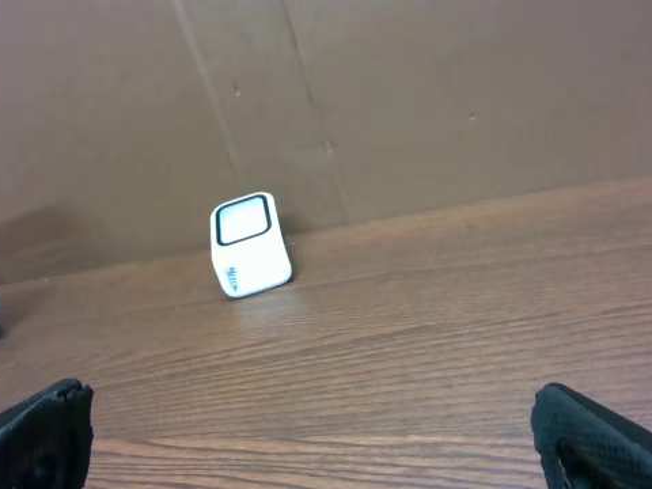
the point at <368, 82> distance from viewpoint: 22.0 inches
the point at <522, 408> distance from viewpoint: 11.7 inches
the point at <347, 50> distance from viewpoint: 21.5 inches
